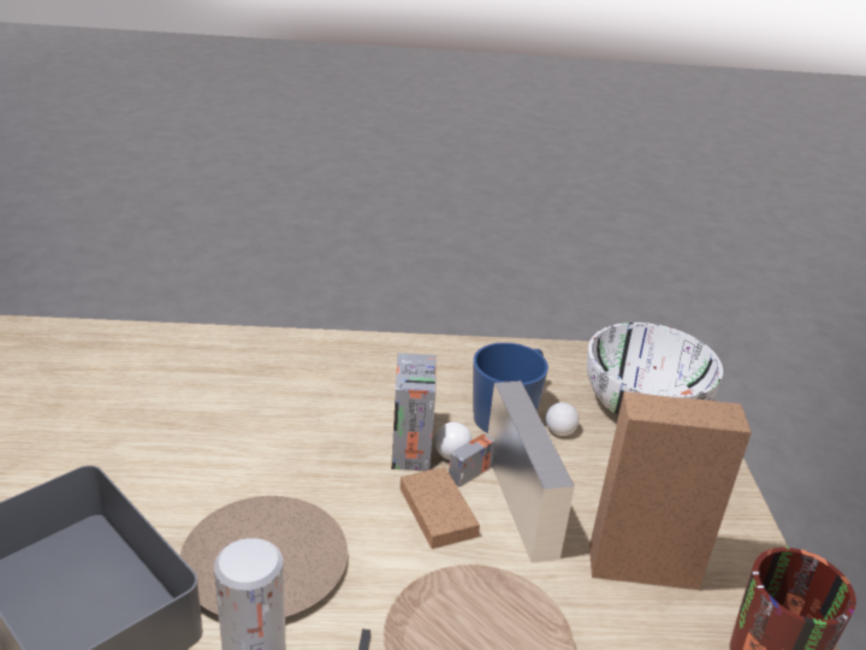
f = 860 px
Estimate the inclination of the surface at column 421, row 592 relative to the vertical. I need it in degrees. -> 58
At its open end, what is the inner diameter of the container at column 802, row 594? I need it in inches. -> 3.0
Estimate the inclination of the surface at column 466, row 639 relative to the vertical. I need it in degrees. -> 90
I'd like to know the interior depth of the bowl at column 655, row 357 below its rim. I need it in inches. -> 3.1
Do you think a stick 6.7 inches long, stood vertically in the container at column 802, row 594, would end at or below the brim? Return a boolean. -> false
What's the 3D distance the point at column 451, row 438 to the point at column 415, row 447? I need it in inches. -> 1.7
